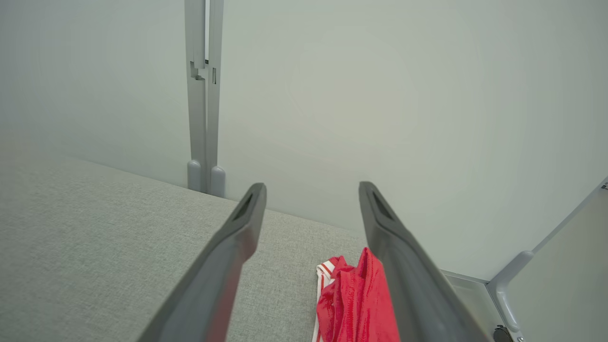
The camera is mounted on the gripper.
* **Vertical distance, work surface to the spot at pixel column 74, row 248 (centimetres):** 0.0
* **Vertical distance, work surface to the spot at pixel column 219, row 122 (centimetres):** 3.0
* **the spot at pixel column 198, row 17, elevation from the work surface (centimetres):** 25.1
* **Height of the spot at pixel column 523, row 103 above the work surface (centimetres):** 27.1
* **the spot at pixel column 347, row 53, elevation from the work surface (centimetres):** 26.1
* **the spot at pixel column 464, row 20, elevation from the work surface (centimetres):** 37.4
